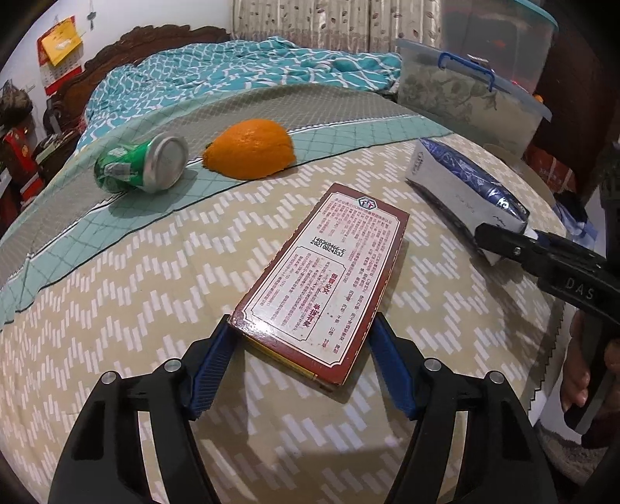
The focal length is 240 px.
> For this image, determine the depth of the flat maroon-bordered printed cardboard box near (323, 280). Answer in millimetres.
About 115 millimetres
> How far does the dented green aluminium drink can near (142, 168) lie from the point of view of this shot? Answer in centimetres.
About 15.3 centimetres
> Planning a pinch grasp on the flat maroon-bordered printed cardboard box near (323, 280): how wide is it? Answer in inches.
About 2.2 inches
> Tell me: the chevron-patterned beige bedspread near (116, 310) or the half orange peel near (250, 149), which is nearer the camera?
The chevron-patterned beige bedspread
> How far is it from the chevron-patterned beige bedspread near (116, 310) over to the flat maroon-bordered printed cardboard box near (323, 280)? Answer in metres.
About 0.140 metres
